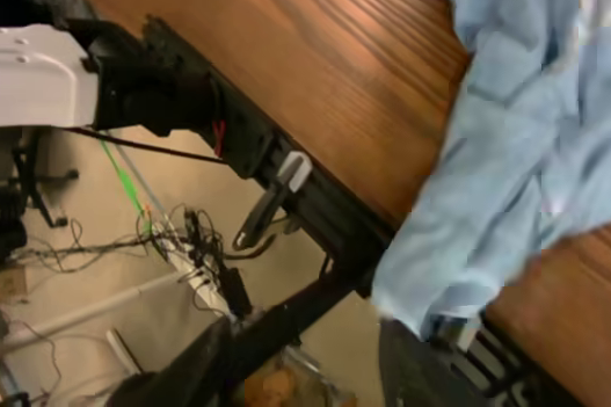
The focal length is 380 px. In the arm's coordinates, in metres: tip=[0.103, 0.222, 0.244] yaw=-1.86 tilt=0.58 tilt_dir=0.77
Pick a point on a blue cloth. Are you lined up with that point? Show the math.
Blue cloth: pixel (565, 158)
Spot straight below the gripper: (463, 201)
Error right in the picture: about 0.066 m
Error up in the picture: about 0.035 m
Picture right, in the arm's axes = (cos(yaw), sin(yaw)) = (cos(-1.86), sin(-1.86)) = (-0.285, -0.958)
Picture up, in the arm's axes = (-sin(yaw), cos(yaw)) = (0.958, -0.285)
Move = error right * picture right + error up * picture up = 0.066 * (-0.285, -0.958) + 0.035 * (0.958, -0.285) = (0.015, -0.073) m
Target = tip + move = (0.103, 0.222) + (0.015, -0.073) = (0.118, 0.149) m
Distance to move = sqrt(0.015^2 + (-0.073)^2) = 0.075 m
Lined up (within 0.02 m)? 0.075 >= 0.02, so no
